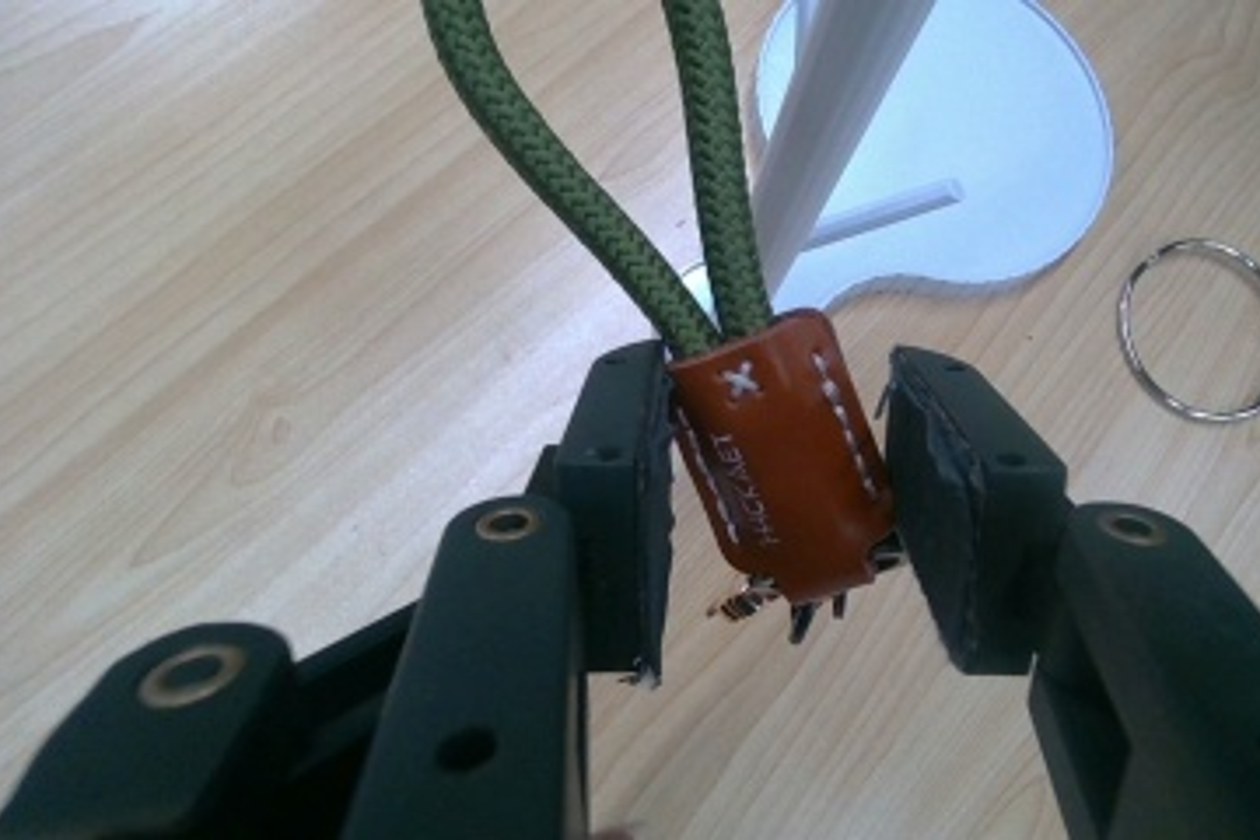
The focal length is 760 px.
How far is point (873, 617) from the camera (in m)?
0.292
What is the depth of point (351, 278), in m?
0.288
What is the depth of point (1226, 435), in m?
0.338
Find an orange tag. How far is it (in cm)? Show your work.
Position in the image: (778, 453)
Edges: (739, 343), (833, 592)
Size in the image = sqrt((833 - 739)^2 + (592 - 343)^2) = 266 px
Physical size: about 3.8 cm
Distance from the camera = focal length * physical size / size in the image = 760 * 3.8 / 266 = 10.9 cm
